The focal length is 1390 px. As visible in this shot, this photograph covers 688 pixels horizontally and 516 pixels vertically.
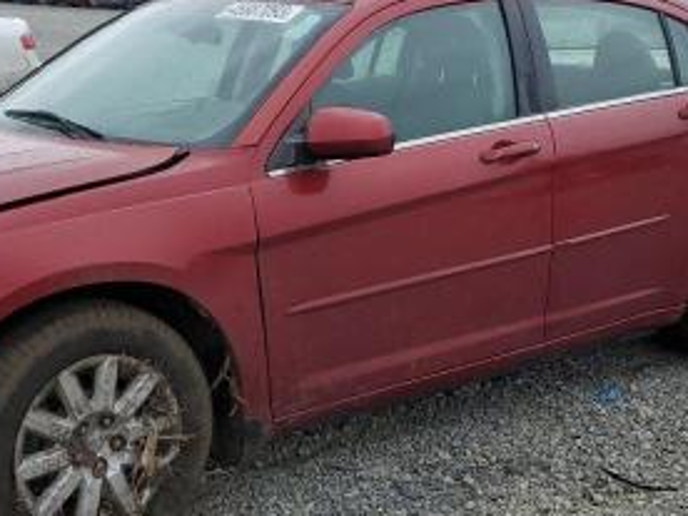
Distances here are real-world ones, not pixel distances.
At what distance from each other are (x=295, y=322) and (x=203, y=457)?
0.48 metres

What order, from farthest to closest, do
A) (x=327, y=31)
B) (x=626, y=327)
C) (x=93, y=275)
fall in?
1. (x=626, y=327)
2. (x=327, y=31)
3. (x=93, y=275)

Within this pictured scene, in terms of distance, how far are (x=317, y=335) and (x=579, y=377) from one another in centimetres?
165

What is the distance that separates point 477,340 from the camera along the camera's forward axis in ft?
14.8

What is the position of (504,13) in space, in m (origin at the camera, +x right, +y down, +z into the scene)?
(0.54, -0.82, 4.76)

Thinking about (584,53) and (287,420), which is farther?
(584,53)

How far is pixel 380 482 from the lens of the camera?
4.35 meters

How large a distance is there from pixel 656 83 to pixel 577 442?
1.38 metres

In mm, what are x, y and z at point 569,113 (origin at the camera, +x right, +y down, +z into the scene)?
(756, -487, 4780)

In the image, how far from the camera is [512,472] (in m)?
4.45

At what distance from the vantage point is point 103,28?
5137 millimetres

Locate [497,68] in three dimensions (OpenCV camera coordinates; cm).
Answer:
(50, -63, 467)

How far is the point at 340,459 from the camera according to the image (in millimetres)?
4530

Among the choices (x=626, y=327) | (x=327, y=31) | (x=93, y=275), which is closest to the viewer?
(x=93, y=275)

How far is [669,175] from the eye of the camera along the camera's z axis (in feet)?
16.6

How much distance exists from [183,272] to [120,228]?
8.5 inches

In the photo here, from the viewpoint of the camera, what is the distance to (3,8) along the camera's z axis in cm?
5266

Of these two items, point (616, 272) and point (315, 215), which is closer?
point (315, 215)

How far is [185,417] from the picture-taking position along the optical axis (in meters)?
3.76

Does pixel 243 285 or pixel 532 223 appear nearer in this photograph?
pixel 243 285

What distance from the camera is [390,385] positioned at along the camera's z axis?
4286 mm

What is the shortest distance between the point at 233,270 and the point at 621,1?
215 centimetres

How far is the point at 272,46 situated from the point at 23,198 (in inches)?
43.8
